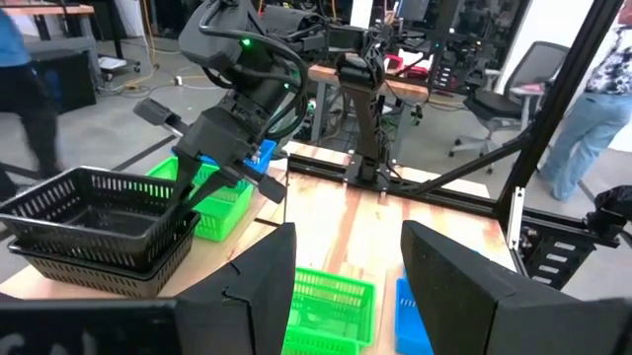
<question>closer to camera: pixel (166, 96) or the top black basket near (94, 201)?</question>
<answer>the top black basket near (94, 201)</answer>
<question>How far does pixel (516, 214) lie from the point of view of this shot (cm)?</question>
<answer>75.7 centimeters</answer>
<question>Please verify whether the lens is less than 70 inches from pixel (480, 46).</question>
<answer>no</answer>
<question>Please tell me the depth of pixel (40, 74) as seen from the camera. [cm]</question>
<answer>240.8 centimeters</answer>
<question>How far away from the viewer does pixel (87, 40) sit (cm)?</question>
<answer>295.9 centimeters</answer>
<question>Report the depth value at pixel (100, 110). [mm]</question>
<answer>2750 millimeters</answer>
